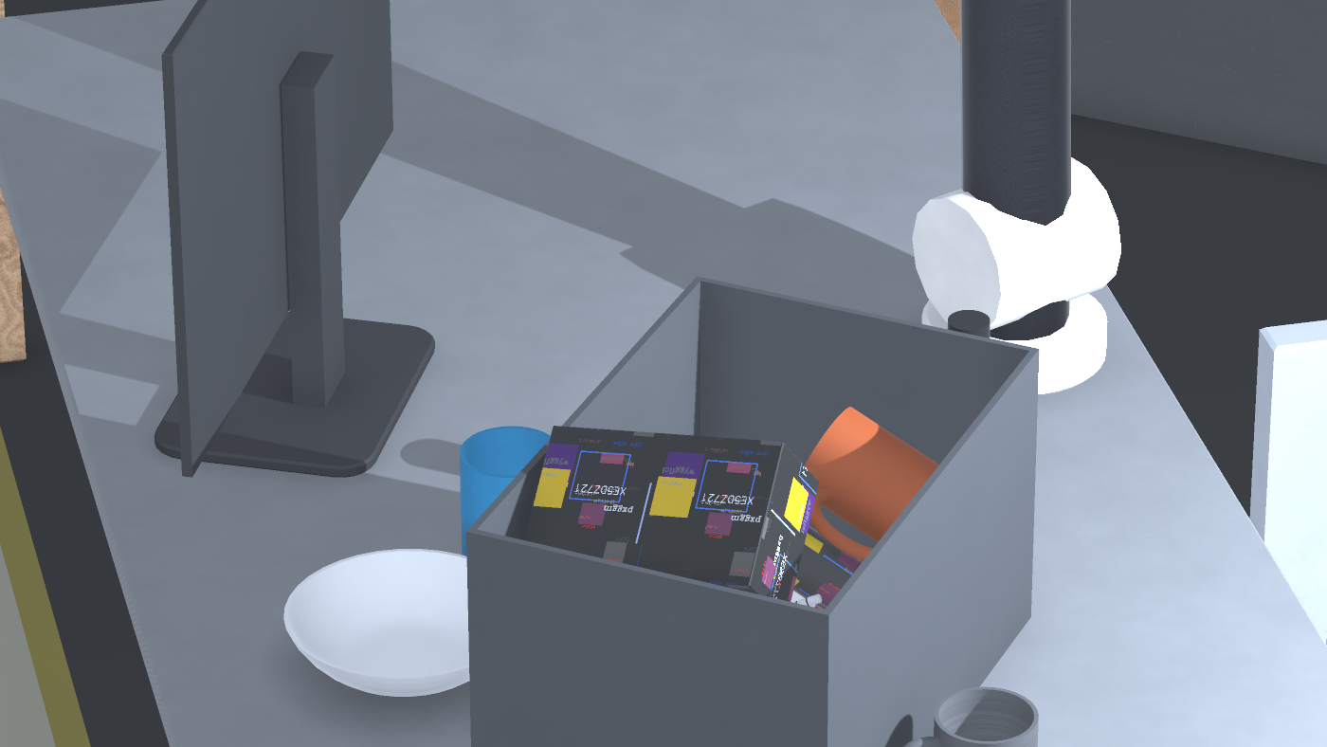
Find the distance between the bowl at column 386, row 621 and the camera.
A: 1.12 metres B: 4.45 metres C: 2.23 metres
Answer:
B: 4.45 metres
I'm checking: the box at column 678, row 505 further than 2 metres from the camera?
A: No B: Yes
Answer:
B: Yes
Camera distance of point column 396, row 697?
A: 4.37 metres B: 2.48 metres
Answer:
A: 4.37 metres
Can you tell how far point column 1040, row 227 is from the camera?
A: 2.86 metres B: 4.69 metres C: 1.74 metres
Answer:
B: 4.69 metres
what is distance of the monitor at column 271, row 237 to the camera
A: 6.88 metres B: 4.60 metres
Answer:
B: 4.60 metres
